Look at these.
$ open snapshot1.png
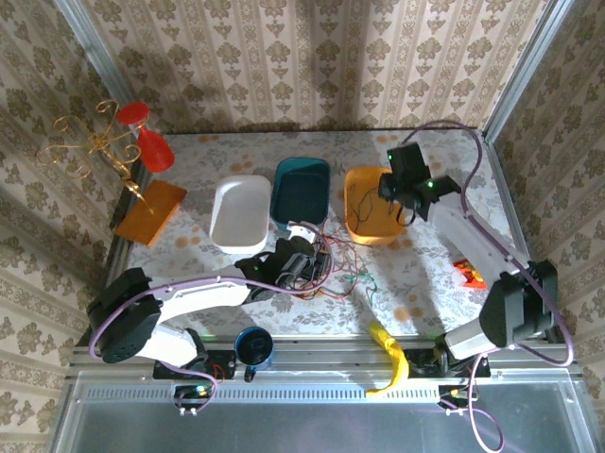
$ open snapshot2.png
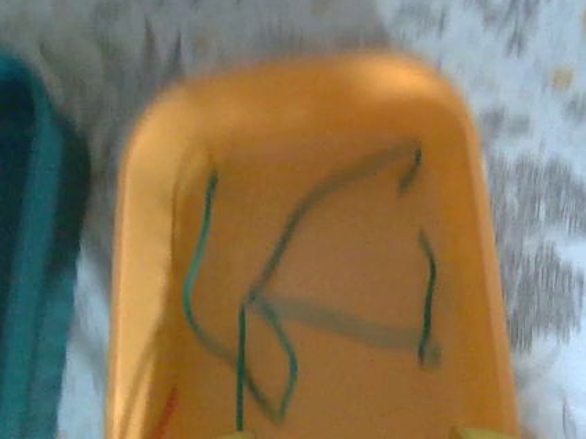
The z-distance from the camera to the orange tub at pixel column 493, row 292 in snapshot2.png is 0.208 m.
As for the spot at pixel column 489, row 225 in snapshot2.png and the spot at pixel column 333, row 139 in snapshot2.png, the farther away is the spot at pixel column 333, row 139 in snapshot2.png.
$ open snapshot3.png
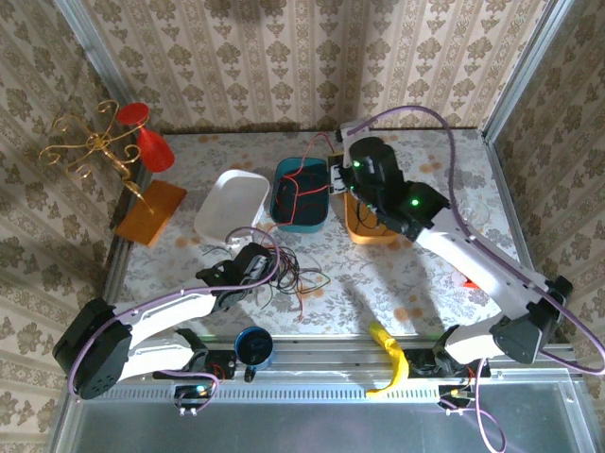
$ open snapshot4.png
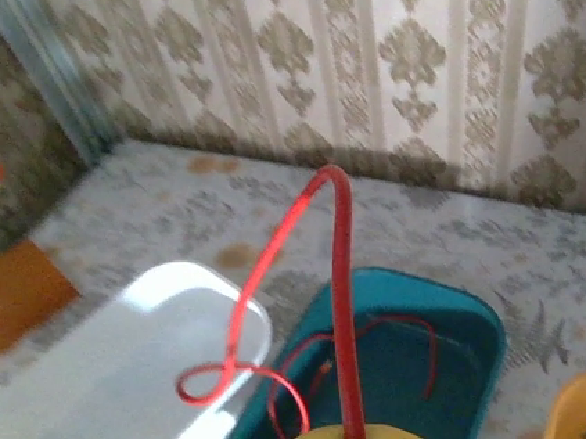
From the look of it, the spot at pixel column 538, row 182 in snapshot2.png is 0.284 m from the camera.
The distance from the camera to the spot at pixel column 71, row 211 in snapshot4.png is 0.730 m.
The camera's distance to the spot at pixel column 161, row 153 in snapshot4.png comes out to 0.780 m.
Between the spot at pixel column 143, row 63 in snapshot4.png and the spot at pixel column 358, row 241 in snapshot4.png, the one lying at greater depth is the spot at pixel column 143, row 63 in snapshot4.png.
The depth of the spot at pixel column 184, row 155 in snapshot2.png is 0.293 m.
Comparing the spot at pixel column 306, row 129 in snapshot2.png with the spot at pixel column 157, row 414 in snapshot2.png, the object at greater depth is the spot at pixel column 306, row 129 in snapshot2.png.
